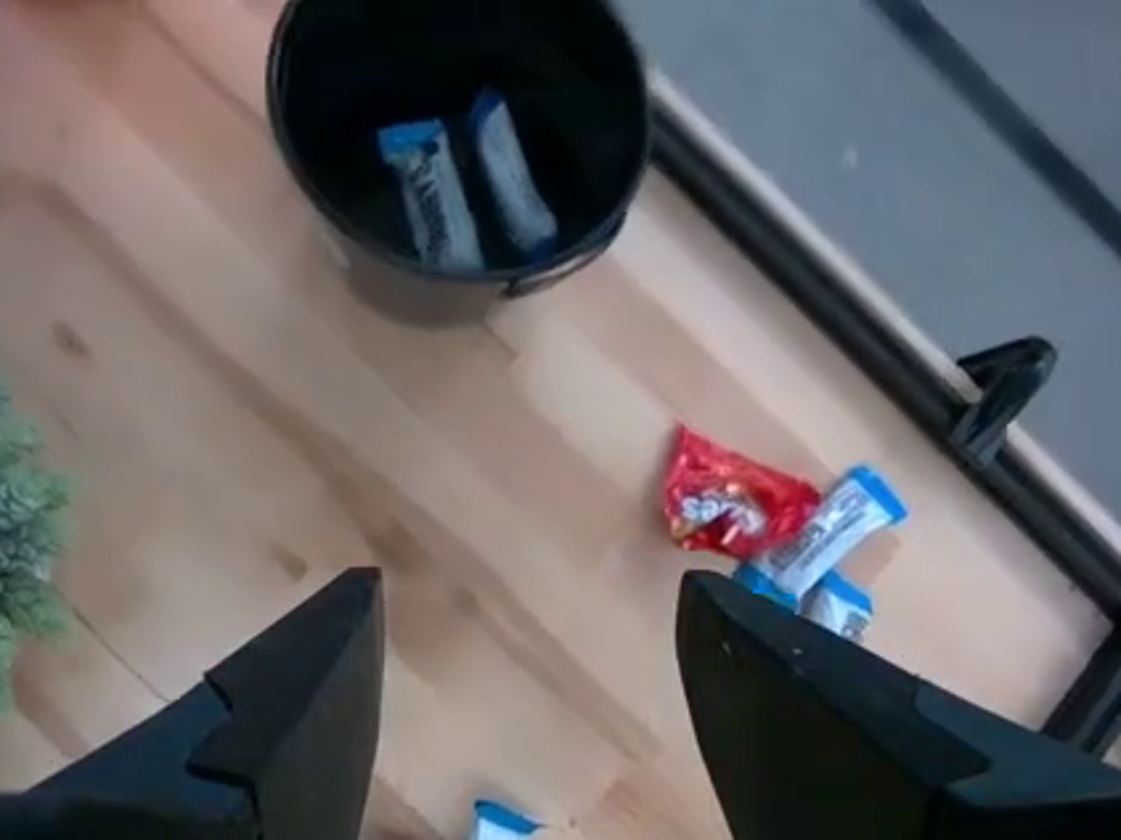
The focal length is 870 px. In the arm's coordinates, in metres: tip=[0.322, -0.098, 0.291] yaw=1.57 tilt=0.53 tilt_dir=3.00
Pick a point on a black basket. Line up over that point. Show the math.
Black basket: at (462, 147)
Where the gripper would land: (442, 615)
Error right in the image ≈ 0.008 m
Error up in the image ≈ 0.228 m
Image right, in the arm's axes = (cos(yaw), sin(yaw)) = (cos(1.57), sin(1.57)) = (0.001, 1.000)
Image up, in the arm's axes = (-sin(yaw), cos(yaw)) = (-1.000, 0.001)
Move = error right × image right + error up × image up = 0.008 × (0.001, 1.000) + 0.228 × (-1.000, 0.001) = (-0.228, 0.008) m
Goal = tip + move = (0.322, -0.098) + (-0.228, 0.008) = (0.094, -0.090) m
Length of the move = √((-0.228)² + 0.008²) = 0.228 m
Lined up before the move (within 0.02 m)? 0.228 ≥ 0.02, so no
